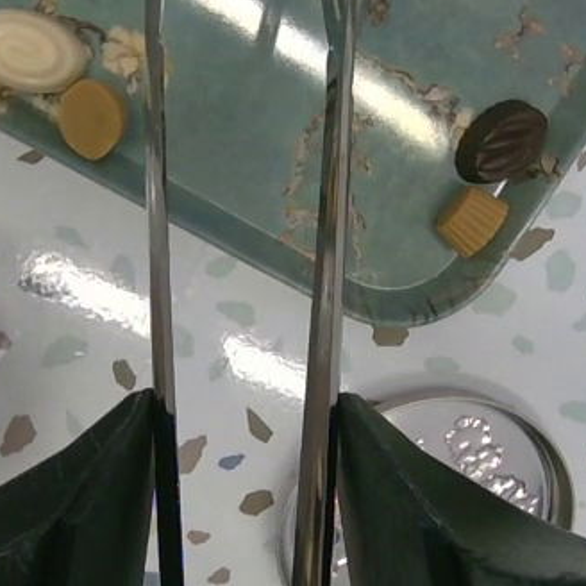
- In normalised coordinates running from -1 at the right edge to +1 at the left edge, is the cream swirl's horizontal coordinate negative or positive? Return JSON.
- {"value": "positive"}
- Suppose the picture is shown in a mirror. Does the tan disc then appear on the right? Return JSON.
- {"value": "yes"}
- Say someone nudges the cream swirl straight away from the middle of the picture. Would it slide left or right? Return JSON.
- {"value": "left"}
